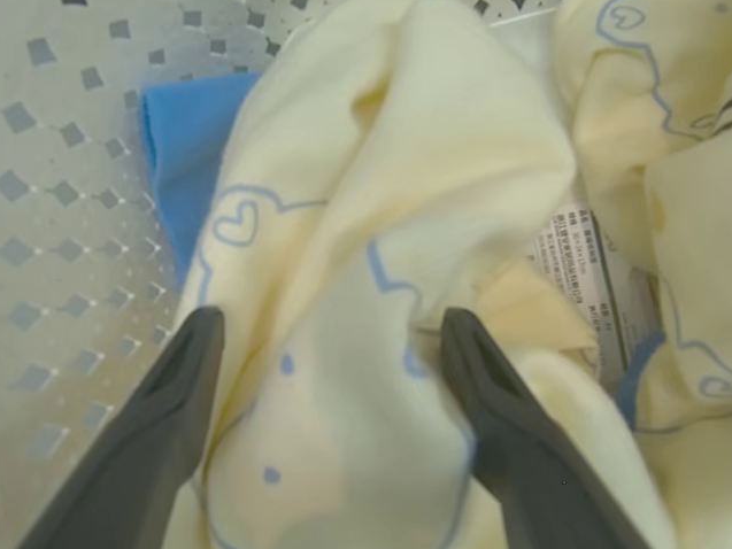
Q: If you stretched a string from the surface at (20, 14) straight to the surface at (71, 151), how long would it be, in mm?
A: Around 33mm, point to point.
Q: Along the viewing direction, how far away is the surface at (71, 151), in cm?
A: 12.5cm.
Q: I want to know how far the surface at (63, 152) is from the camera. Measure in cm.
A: Maybe 12.3cm.
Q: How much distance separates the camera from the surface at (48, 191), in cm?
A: It's roughly 12.2cm from the lens.
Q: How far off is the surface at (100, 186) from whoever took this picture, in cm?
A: That's 13.4cm.
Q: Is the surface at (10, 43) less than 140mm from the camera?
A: yes
